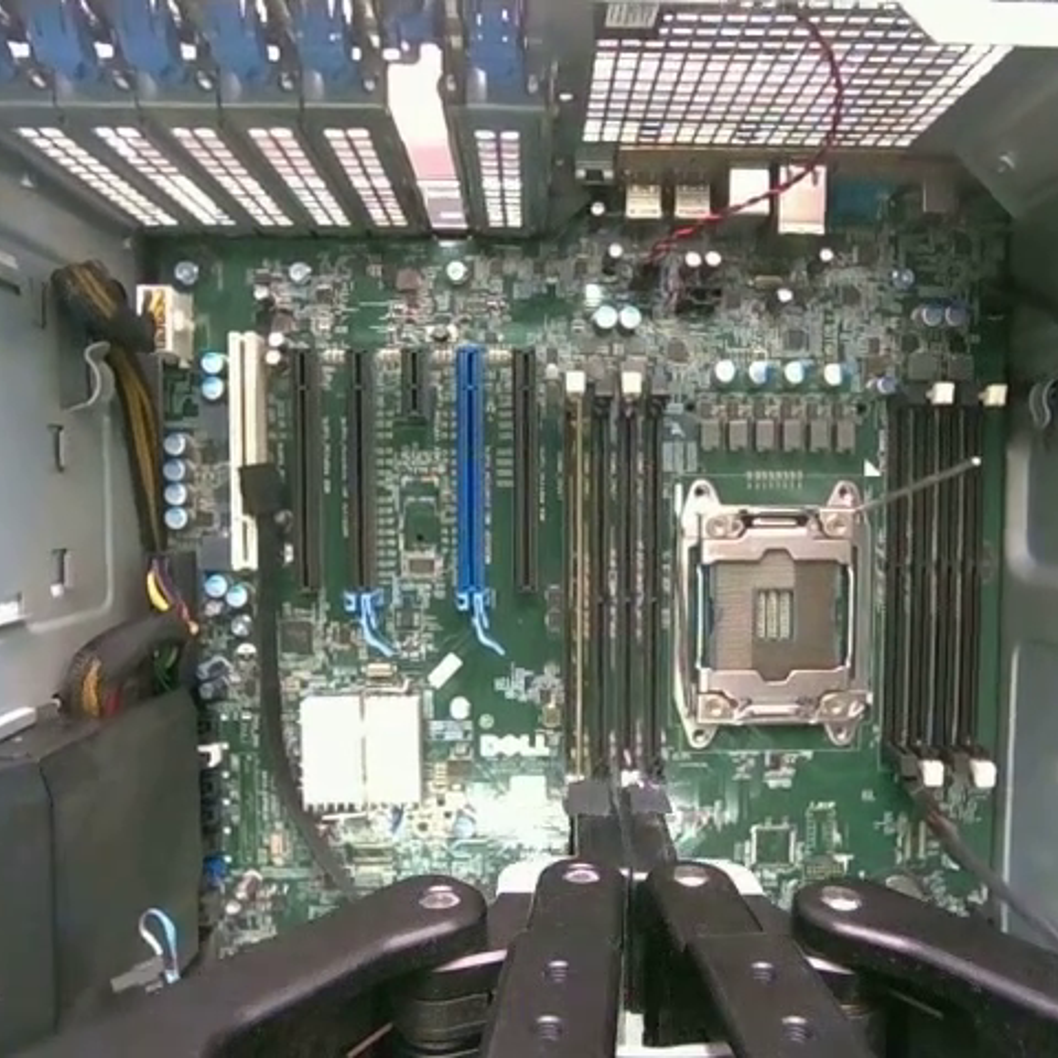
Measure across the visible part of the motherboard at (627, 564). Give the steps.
Real span ≈ 30.4 cm
Edges: (203, 587), (1000, 544)
Apparent span = √((1000 − 203)² + (587 − 544)²) = 798 px
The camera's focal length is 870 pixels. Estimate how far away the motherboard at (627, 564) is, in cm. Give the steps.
Depth = focal length × real span ÷ apparent span = 870 × 30.4 ÷ 798 = 33.1 cm
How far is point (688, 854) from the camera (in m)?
0.34
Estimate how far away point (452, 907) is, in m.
0.10
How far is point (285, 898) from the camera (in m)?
0.33
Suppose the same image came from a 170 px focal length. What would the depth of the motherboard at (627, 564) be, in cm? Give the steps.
Depth = focal length × real span ÷ apparent span = 170 × 30.4 ÷ 798 = 6.5 cm
